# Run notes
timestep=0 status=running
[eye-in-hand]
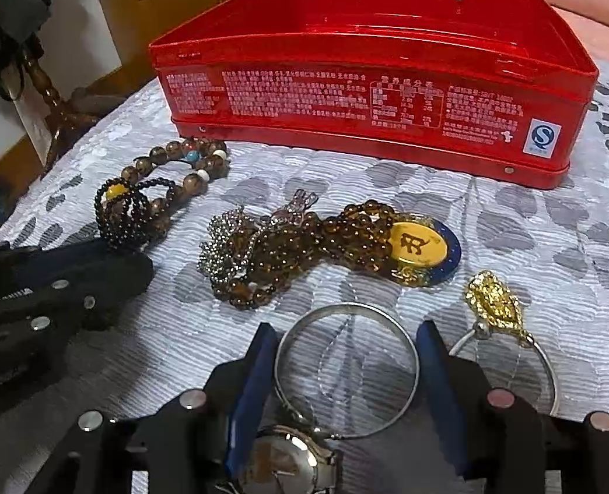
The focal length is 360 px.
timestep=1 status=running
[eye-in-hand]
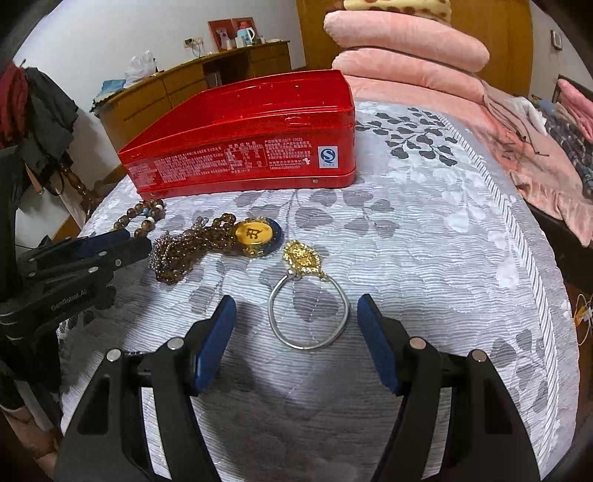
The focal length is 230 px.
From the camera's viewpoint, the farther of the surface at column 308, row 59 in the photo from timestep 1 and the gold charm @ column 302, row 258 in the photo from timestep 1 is the surface at column 308, row 59 in the photo from timestep 1.
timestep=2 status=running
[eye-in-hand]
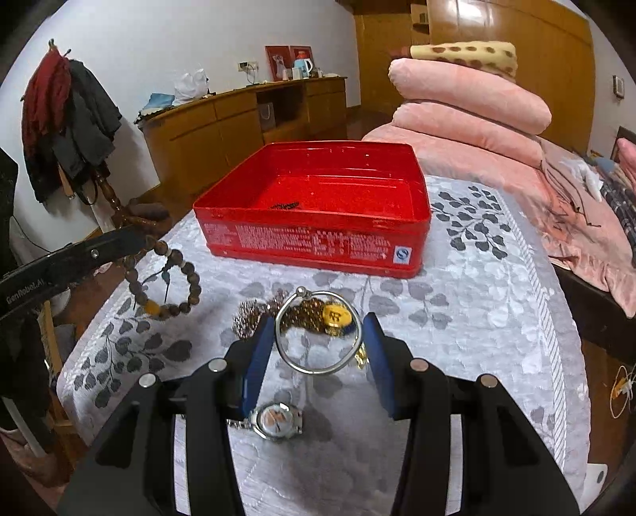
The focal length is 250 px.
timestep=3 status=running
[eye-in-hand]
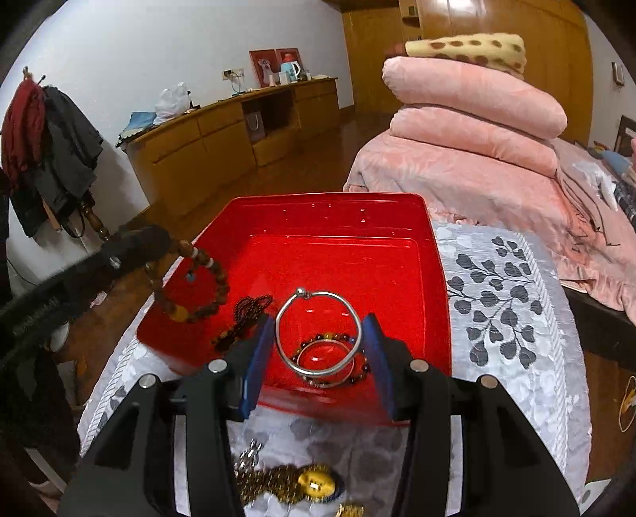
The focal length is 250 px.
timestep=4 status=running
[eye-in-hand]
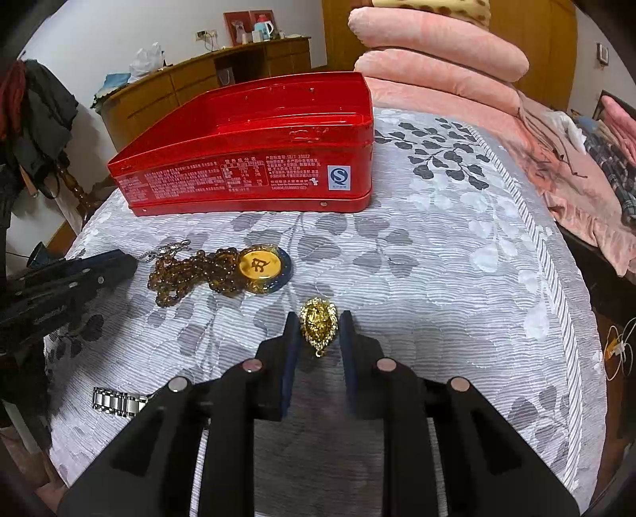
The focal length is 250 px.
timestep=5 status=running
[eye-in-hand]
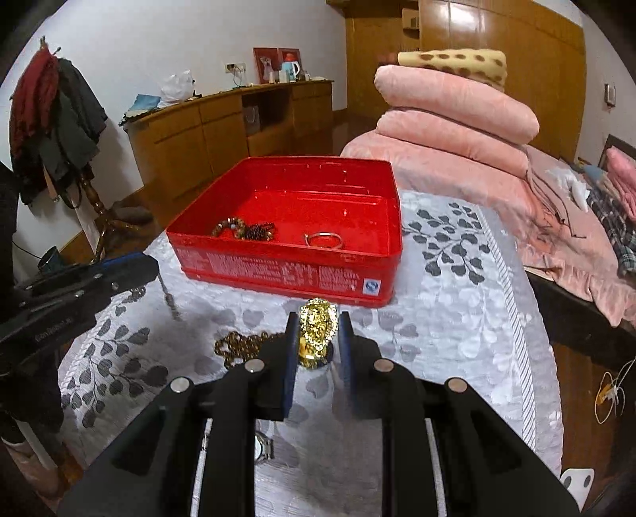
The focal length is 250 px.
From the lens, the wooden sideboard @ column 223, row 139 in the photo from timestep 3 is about 142.0cm away.
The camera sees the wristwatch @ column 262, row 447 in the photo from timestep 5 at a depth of 13.3cm.
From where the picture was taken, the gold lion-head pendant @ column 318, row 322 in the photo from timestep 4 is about 12.2cm away.
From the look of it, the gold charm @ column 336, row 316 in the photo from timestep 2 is 19.9cm from the camera.
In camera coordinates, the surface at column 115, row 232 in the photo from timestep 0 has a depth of 16.1cm.
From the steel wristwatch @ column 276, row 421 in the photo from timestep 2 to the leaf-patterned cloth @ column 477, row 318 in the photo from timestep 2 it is 18.8cm.
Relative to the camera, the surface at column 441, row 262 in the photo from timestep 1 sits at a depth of 12.7cm.
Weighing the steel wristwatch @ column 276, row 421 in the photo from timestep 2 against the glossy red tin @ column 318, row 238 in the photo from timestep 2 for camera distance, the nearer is the steel wristwatch.
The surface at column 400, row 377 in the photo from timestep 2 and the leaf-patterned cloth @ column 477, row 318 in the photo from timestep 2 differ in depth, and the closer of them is the surface at column 400, row 377 in the photo from timestep 2.
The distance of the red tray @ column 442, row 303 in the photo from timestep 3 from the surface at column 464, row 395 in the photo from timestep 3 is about 11.1cm.
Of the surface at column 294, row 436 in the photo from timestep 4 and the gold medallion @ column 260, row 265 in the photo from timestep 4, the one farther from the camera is the gold medallion @ column 260, row 265 in the photo from timestep 4.
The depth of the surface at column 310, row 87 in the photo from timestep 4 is 28.2cm.
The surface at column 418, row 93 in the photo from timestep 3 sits 60.7cm from the camera.
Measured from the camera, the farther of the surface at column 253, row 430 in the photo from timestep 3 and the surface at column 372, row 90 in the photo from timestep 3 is the surface at column 372, row 90 in the photo from timestep 3.
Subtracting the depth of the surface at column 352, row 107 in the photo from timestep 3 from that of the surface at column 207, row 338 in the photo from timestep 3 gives -305.7cm.
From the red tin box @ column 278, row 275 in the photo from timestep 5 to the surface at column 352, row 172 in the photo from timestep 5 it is 23.0cm.
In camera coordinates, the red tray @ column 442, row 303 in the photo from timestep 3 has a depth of 16.4cm.
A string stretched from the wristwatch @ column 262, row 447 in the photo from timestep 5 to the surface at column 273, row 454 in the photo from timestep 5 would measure 1.1cm.
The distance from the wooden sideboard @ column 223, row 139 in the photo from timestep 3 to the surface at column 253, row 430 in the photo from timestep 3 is 169.1cm.
